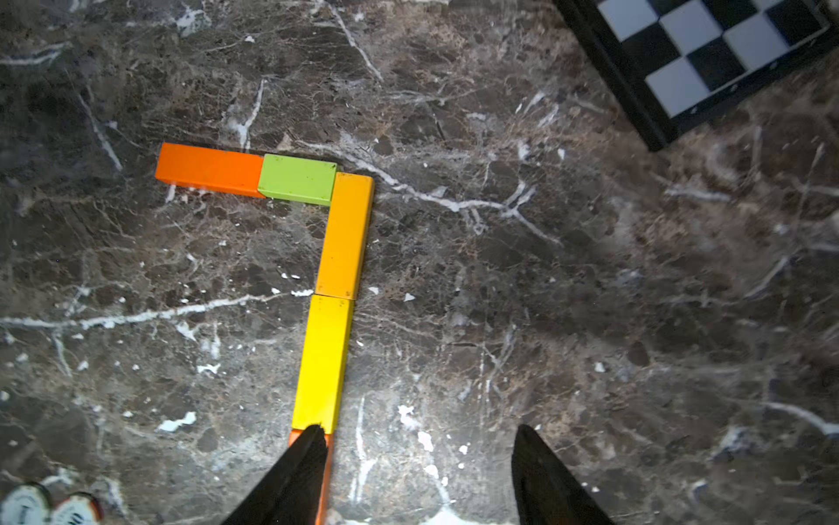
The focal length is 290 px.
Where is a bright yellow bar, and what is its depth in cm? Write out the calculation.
Position in the image: (319, 383)
Edge pixels: (302, 361), (344, 368)
Size in the image = √((344 - 302)² + (368 - 361)²) = 43 px
Real size ≈ 3.2 cm
Depth = focal length × real size / size in the image = 290 × 3.2 / 43 = 21.6 cm
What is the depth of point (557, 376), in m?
0.219
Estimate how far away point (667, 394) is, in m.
0.213
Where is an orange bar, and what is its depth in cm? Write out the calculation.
Position in the image: (190, 166)
Edge pixels: (209, 190), (215, 149)
Size in the image = √((215 - 209)² + (190 - 149)²) = 41 px
Real size ≈ 3.2 cm
Depth = focal length × real size / size in the image = 290 × 3.2 / 41 = 22.6 cm
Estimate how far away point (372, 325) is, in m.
0.230
